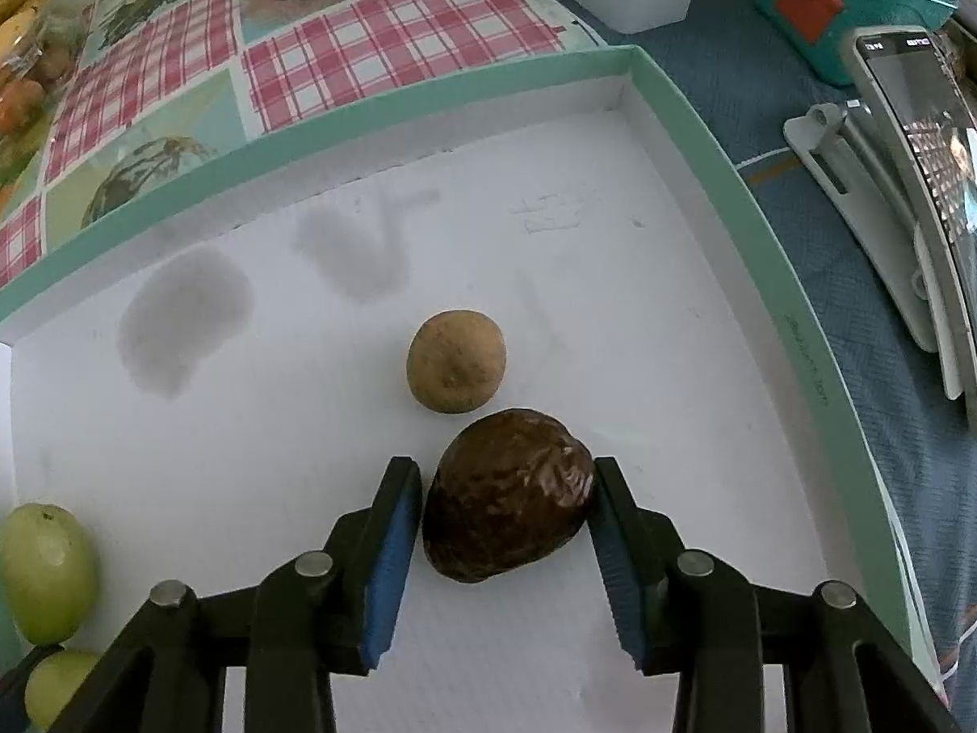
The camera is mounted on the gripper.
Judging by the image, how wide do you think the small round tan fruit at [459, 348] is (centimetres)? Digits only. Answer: 2.4
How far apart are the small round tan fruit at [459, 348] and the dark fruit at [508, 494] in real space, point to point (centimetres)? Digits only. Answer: 3.6
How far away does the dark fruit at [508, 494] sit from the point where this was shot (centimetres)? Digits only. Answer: 9.8
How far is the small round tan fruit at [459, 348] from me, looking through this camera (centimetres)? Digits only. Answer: 11.6
